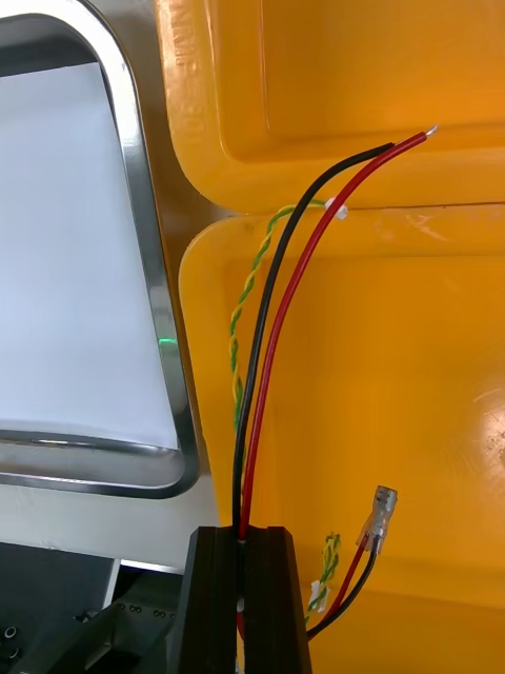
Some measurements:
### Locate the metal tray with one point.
[159, 317]

